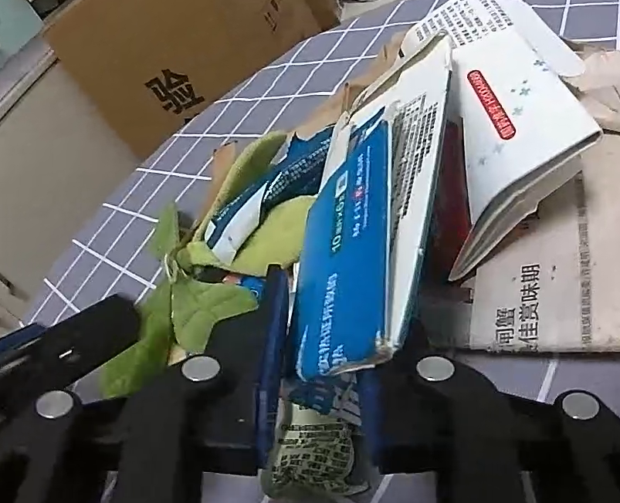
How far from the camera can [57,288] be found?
0.30 metres

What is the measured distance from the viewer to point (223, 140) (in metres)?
0.31

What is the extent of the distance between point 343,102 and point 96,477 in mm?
219

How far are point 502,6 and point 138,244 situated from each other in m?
0.24

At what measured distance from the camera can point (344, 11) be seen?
1.14m

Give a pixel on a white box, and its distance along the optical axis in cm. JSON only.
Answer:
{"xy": [516, 116], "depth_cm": 11.9}

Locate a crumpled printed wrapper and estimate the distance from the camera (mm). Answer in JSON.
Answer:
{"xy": [316, 455], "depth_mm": 133}

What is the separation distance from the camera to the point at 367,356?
0.08 meters

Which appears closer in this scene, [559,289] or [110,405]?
[110,405]

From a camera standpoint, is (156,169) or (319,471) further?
(156,169)

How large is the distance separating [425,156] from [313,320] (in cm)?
4.4

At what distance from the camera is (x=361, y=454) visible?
13.7 centimetres

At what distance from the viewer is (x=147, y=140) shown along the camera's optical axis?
3.363ft

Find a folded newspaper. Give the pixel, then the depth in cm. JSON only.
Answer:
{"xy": [609, 254], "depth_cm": 11.7}

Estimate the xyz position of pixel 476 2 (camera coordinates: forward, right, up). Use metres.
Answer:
(0.159, 0.065, 0.094)

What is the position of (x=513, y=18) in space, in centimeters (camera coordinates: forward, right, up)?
(15.4, 7.9, 8.7)

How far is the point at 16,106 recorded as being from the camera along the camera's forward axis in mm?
799

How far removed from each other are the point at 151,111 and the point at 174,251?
841mm

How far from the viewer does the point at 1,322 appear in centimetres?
73.4

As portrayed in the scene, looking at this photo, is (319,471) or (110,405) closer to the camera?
(110,405)
